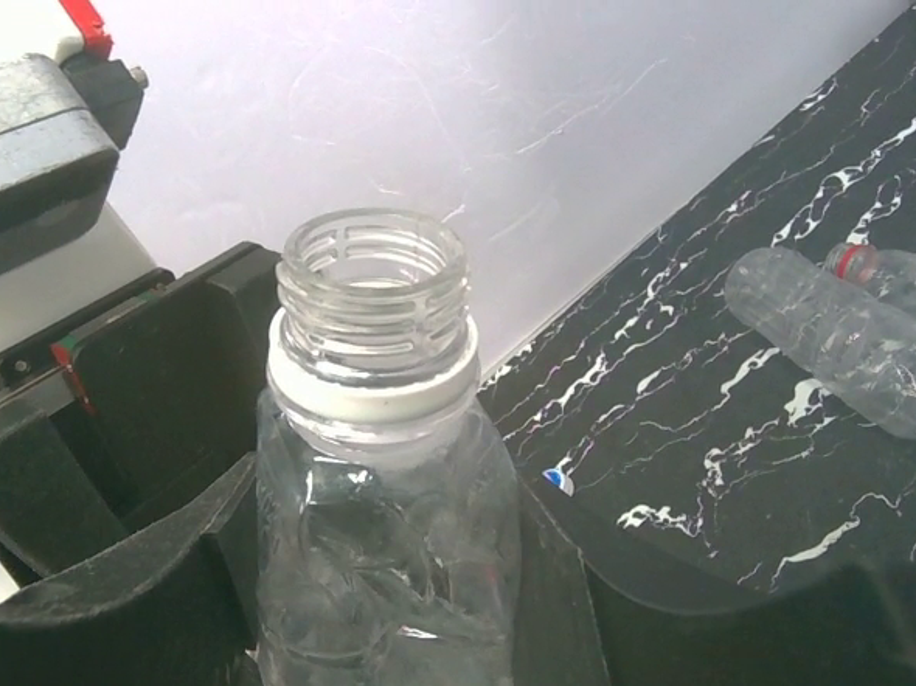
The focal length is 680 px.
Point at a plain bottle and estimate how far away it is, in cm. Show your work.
Pixel: (887, 363)
Opposite edges: (847, 402), (904, 316)
Span in pixels = √((904 - 847)² + (402 - 316)²) = 103 px
Actual span ≈ 6.2 cm
Distance from the camera = focal length × actual span / span in pixels = 680 × 6.2 / 103 = 40.9 cm
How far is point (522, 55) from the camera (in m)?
0.614
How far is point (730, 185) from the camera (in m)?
0.643
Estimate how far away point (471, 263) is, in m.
0.725
